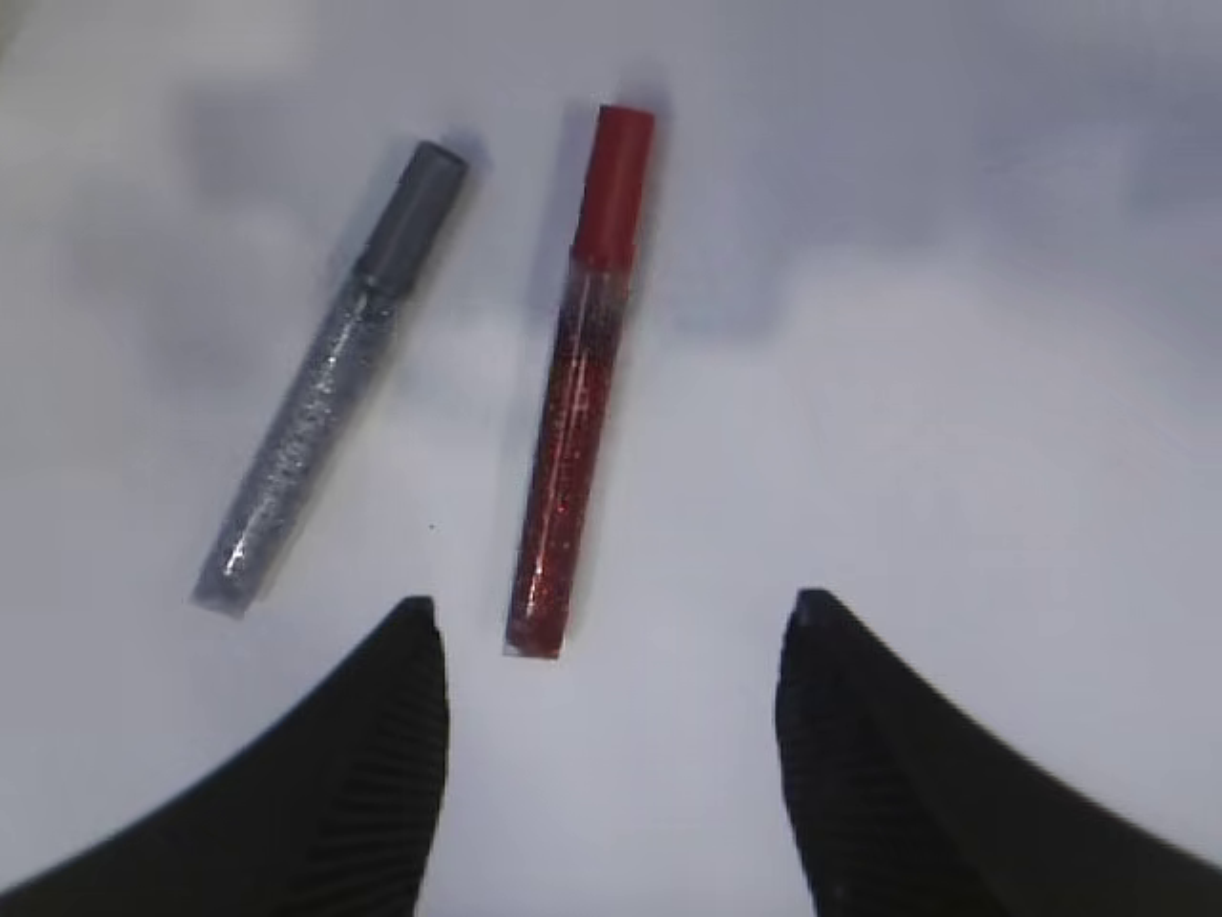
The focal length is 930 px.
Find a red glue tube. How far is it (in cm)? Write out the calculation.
Position in the image: (577, 383)
Opposite edges: (527, 655), (631, 107)
Apparent size = √((631 − 527)² + (655 − 107)²) = 558 px
Real size ≈ 12.7 cm
Depth = focal length × real size ÷ apparent size = 930 × 12.7 ÷ 558 = 21.2 cm
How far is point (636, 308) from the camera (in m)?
0.210
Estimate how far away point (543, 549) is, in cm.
21.6
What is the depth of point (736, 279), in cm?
20.5
